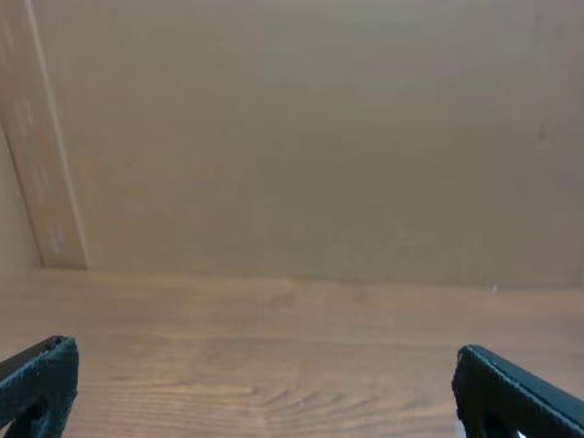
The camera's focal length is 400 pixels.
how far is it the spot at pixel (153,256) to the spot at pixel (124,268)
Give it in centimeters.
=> Roughly 6.6 cm.
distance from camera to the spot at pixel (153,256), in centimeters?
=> Roughly 67.6 cm.
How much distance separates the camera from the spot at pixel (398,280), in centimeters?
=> Roughly 65.4 cm.
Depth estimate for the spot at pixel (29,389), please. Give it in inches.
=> Roughly 2.9 in.
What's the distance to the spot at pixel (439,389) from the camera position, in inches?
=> Roughly 17.1 in.
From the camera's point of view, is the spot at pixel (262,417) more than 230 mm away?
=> Yes.
